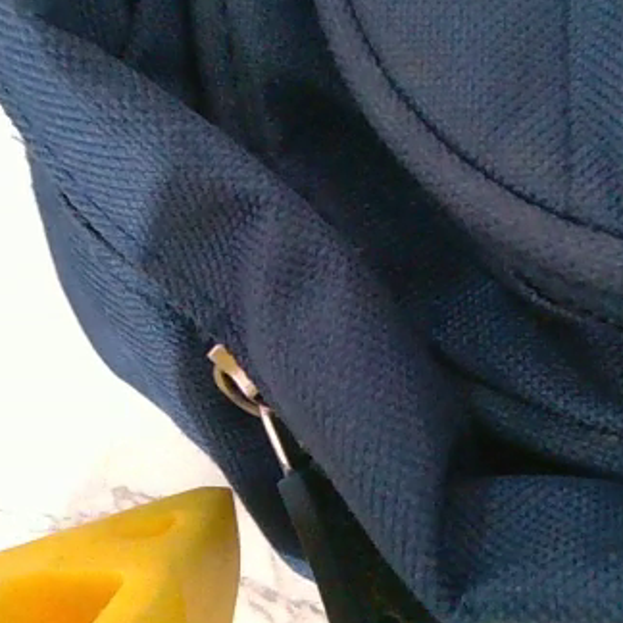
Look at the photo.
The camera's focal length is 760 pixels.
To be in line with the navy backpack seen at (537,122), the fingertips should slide 0.014 meters to the right.
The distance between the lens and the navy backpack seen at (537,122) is 0.071 meters.
